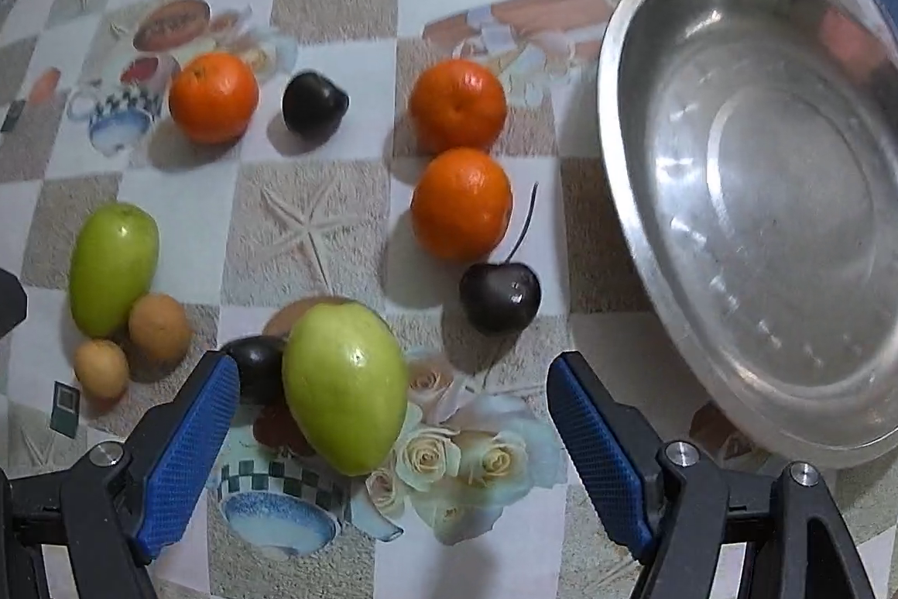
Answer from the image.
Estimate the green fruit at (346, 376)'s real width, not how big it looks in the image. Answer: Around 3.6 centimetres across.
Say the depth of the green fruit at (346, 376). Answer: It's about 12.9 centimetres away.
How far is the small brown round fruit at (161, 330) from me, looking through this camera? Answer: Somewhere near 15.6 centimetres.
